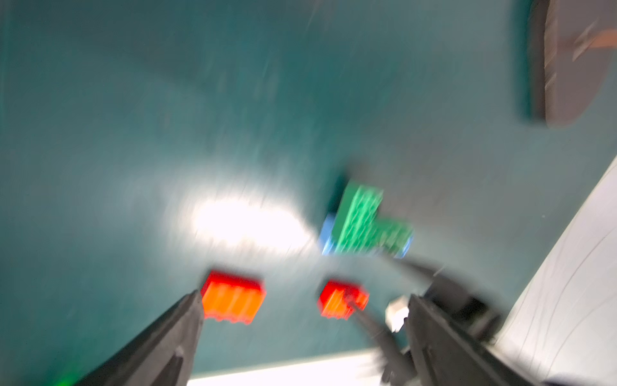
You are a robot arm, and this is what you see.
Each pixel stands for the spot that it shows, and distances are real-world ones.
straight-line distance the point at (527,277) to the point at (203,119) - 29.3 inches
the point at (270,177) distance from viewpoint - 8.3 inches
farther target (the point at (455,220), the point at (139,180)) - the point at (455,220)
sensor-to-point at (409,330) distance - 3.8 inches
the point at (336,184) z distance from camera - 9.4 inches
